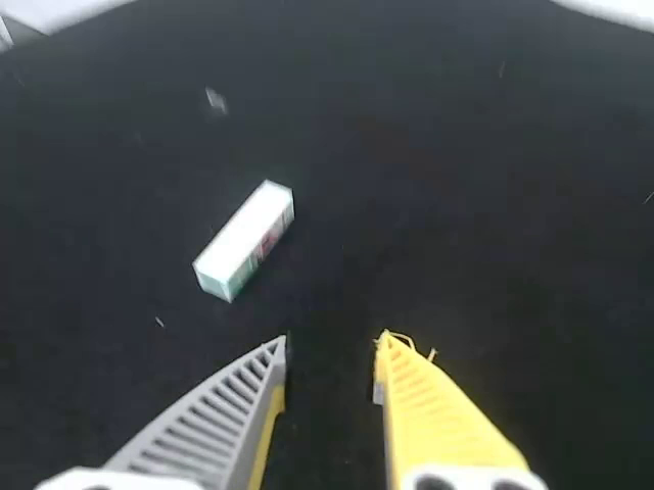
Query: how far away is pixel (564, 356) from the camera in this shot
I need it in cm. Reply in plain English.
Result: Seen from the camera, pixel (564, 356) lies at a depth of 20.1 centimetres.
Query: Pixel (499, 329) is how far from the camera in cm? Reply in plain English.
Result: The picture puts pixel (499, 329) at a depth of 20.8 centimetres.
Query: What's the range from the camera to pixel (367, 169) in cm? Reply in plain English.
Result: The camera's distance to pixel (367, 169) comes out to 26.1 centimetres.
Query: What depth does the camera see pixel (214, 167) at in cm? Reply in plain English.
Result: Judging by eye, pixel (214, 167) is 25.7 centimetres from the camera.
